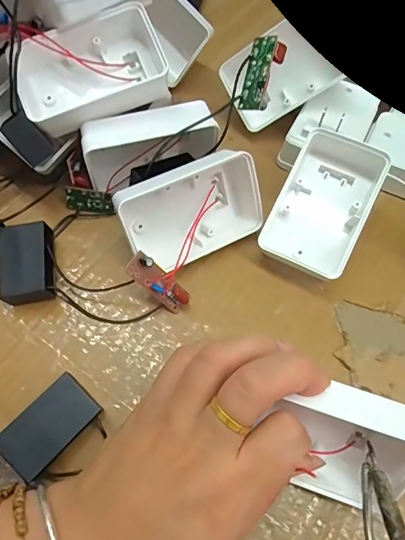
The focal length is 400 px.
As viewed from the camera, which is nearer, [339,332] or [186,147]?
[339,332]

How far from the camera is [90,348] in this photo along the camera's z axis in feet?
0.778

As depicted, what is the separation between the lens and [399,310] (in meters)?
0.256

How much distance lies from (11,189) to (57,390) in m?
0.154

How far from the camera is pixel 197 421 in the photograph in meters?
0.164

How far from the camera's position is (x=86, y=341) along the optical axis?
0.784 ft

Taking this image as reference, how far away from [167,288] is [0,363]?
107 mm

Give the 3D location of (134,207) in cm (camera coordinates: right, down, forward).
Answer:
(-4.3, -3.9, 25.0)

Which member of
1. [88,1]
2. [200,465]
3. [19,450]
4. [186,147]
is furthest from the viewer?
[186,147]

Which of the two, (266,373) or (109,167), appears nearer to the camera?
(266,373)

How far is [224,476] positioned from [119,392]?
0.093m

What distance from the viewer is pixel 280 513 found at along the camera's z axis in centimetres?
20.3

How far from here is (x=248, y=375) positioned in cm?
15.8

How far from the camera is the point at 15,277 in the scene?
23.8 centimetres

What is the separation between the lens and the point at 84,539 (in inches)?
6.49

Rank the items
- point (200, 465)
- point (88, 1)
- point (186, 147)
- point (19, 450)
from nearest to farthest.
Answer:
1. point (200, 465)
2. point (19, 450)
3. point (88, 1)
4. point (186, 147)

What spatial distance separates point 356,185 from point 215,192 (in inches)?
3.85

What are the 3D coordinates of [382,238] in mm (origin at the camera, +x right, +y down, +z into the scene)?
(129, -23, 285)

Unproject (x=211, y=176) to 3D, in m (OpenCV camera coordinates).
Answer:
(0.006, -0.063, 0.267)

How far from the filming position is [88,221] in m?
0.282

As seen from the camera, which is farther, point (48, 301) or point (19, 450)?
point (48, 301)

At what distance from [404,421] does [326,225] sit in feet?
0.450

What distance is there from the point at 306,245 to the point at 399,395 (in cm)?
10.6
